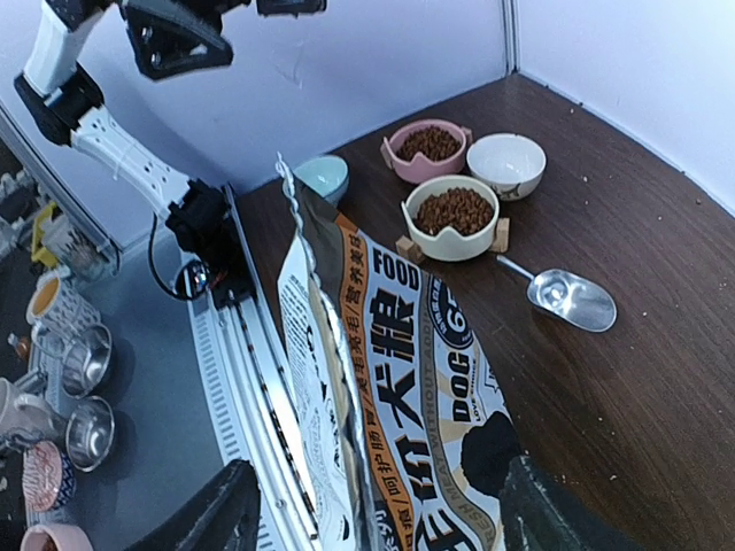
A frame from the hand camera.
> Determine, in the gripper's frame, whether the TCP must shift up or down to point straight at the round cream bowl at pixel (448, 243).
down
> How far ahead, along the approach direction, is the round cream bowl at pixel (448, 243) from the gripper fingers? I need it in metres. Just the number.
0.388
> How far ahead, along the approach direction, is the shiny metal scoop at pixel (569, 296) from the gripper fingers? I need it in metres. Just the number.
0.306
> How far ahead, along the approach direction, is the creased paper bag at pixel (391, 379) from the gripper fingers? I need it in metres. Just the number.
0.118
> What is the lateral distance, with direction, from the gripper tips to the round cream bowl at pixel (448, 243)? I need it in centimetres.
right by 9.0
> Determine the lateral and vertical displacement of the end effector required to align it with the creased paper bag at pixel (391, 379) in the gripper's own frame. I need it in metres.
right by 0.008 and down by 0.060
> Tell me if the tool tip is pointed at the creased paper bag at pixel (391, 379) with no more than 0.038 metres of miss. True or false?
false
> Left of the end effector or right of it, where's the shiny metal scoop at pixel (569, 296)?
right
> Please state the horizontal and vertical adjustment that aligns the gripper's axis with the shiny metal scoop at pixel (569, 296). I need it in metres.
right by 0.224 and down by 0.104
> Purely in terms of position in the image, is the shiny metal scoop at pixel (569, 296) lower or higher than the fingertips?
higher
